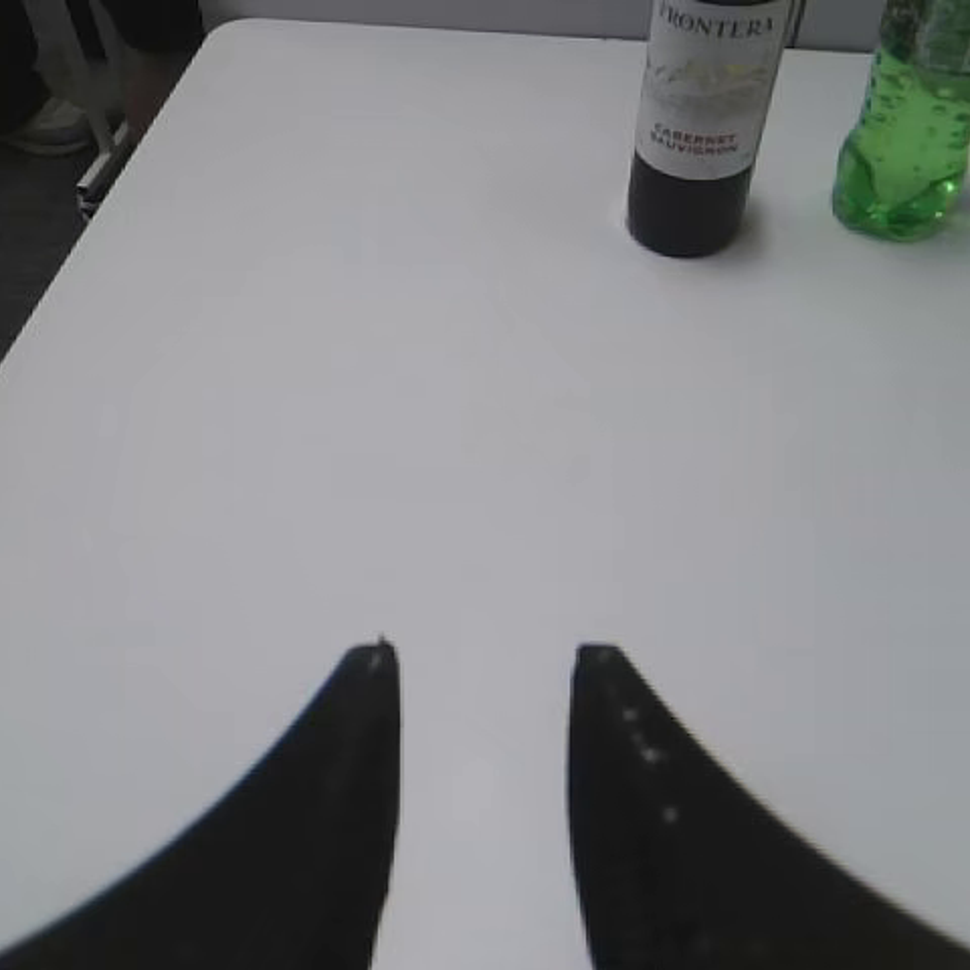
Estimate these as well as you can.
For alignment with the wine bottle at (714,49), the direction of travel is right.
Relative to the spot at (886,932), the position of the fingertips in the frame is higher.
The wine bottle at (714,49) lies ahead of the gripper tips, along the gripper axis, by 14.8 in.
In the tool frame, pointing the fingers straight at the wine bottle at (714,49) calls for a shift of 4.1 in right and 3.4 in up.
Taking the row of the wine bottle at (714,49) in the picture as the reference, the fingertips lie below it.
